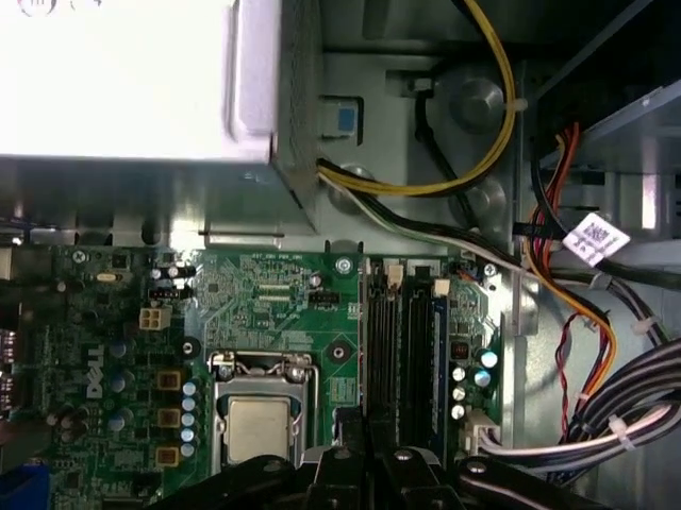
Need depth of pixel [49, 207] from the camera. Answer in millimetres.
Depth: 138 mm.
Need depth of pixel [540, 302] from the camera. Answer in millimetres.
Roughly 219 mm.
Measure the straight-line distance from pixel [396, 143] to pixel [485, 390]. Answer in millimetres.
About 132 mm, straight-line.
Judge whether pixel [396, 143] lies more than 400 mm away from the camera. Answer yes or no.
no
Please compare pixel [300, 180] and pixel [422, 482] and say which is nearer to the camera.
Pixel [422, 482].
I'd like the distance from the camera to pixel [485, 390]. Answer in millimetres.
205 mm.
